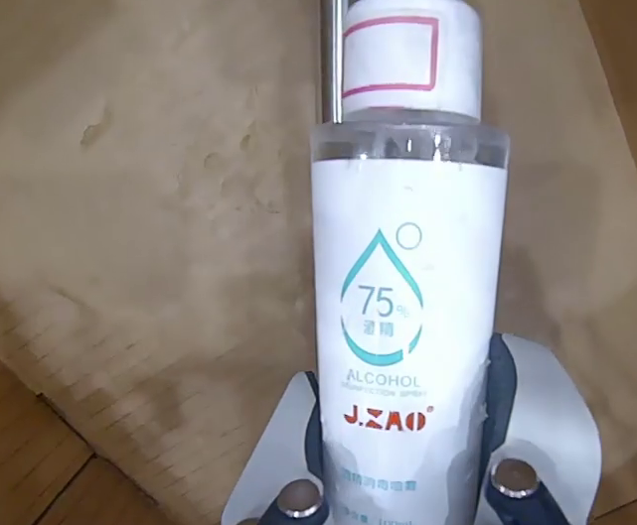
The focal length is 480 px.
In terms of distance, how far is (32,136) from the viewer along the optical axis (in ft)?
0.554

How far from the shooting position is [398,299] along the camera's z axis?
0.089 meters

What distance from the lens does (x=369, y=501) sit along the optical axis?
9.6 centimetres

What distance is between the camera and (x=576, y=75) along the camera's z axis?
0.473ft

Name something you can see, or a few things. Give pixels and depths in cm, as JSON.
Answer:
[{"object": "spray bottle", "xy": [406, 277], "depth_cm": 8.8}]

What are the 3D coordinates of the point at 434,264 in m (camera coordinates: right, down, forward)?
(0.020, 0.001, 0.088)

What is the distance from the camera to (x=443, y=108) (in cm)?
9.1

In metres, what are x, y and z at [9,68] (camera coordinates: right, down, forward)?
(-0.088, -0.054, 0.165)

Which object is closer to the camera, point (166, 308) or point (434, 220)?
point (434, 220)

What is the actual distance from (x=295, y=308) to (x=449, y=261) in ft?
0.307

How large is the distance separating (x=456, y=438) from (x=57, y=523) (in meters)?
0.141

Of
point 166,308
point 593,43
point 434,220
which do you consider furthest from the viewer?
point 166,308

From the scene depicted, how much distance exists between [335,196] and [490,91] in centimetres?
8.4

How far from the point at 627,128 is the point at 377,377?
116 millimetres

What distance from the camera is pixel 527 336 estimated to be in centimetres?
16.6

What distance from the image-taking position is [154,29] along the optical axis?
158 mm

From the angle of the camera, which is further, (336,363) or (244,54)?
(244,54)

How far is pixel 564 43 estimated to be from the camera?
0.467 ft
